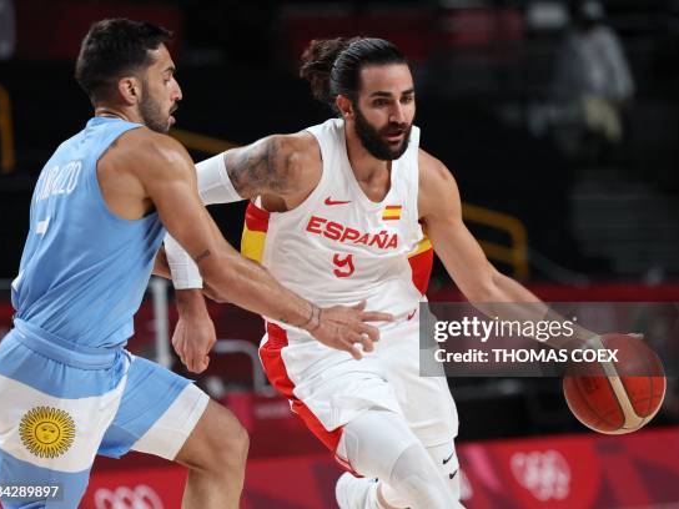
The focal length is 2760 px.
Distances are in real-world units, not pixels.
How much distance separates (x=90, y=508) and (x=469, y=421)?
19.5 feet

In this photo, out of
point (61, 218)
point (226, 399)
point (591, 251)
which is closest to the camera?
point (61, 218)

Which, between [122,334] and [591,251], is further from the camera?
[591,251]

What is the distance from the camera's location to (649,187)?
28659 millimetres

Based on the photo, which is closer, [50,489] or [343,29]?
[50,489]

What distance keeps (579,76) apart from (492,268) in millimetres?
16542

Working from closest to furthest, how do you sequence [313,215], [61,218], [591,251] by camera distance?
1. [61,218]
2. [313,215]
3. [591,251]

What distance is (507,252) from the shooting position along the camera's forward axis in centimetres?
2287

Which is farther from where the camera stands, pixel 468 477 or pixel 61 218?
pixel 468 477

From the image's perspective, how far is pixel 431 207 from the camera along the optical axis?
10702 mm

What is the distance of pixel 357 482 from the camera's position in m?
11.7

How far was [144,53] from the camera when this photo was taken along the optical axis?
916 centimetres

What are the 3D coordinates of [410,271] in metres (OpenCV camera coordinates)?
(0.28, 0.07, 10.99)

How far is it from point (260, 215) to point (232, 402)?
225 inches

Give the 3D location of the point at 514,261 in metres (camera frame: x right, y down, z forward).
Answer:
(1.44, 0.06, 22.62)

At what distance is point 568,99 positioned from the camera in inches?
1098

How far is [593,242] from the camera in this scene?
27068mm

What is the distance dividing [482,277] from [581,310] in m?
8.77

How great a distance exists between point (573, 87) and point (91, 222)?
19000mm

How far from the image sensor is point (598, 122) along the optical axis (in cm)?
2811

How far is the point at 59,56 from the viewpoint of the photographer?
2476 cm

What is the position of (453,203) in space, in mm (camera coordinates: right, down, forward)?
(446, -197, 10748)

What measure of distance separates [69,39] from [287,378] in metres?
14.6
